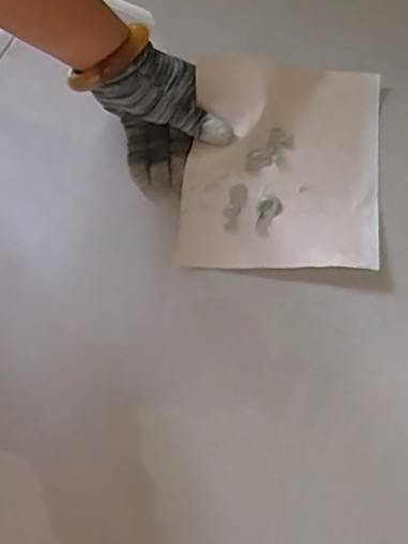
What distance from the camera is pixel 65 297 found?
52.0 centimetres

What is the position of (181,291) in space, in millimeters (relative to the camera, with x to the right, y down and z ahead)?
(-17, 14, 503)

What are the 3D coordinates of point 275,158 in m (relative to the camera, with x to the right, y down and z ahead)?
(0.060, -0.096, 0.502)

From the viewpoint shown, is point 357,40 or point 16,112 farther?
point 357,40

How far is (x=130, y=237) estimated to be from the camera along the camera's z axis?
50.7cm

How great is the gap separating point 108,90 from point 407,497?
0.375 meters

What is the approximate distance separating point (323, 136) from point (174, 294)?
181 millimetres

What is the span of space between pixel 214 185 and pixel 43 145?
15.5cm

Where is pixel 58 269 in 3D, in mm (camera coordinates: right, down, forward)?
(-117, -5, 520)

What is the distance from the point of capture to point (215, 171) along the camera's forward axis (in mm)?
504

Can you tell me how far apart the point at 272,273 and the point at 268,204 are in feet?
0.188

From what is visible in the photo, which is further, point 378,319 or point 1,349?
point 1,349

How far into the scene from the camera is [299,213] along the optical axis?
0.490 m

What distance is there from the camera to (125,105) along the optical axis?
1.530 feet

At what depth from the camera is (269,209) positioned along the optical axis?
19.50 inches

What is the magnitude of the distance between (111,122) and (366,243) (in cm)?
23.9

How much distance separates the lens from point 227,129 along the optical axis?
48.4 cm

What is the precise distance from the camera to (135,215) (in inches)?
19.94

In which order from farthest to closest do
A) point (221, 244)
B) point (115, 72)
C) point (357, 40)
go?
point (357, 40) > point (221, 244) > point (115, 72)

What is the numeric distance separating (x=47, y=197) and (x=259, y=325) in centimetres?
20.7

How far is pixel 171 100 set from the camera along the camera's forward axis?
465 mm

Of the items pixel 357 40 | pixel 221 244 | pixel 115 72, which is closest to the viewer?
pixel 115 72
